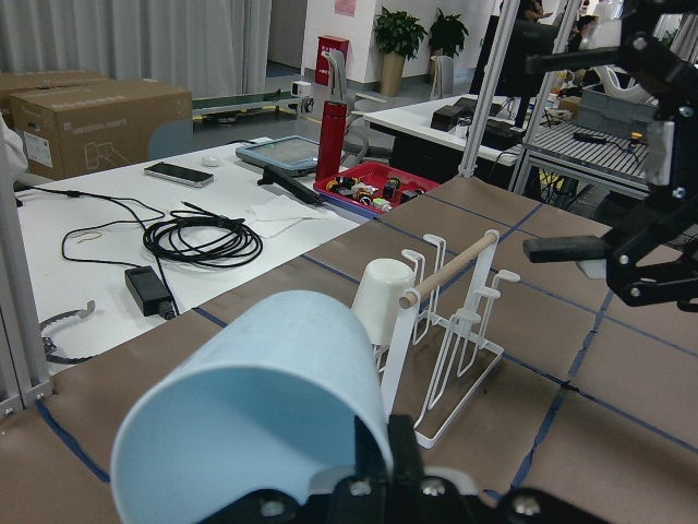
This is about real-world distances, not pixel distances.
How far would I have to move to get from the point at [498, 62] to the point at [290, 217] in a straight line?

64 centimeters.

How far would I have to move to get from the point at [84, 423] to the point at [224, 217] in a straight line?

64 centimeters.

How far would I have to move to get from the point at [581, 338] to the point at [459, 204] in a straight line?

52 centimeters.

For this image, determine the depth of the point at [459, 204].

124 centimeters.

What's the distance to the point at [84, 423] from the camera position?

53 centimeters.

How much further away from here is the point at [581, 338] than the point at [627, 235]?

54 centimeters.

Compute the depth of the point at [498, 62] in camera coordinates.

124 centimeters.

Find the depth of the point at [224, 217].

111 centimeters.

